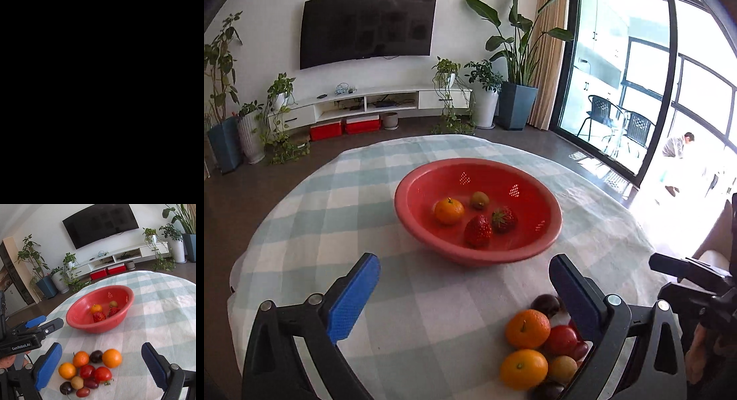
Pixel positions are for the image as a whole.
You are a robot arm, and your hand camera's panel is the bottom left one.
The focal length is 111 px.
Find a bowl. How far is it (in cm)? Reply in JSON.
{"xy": [71, 318], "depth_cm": 30.0}
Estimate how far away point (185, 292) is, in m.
0.263
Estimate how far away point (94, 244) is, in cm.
191.5
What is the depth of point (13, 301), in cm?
293.3
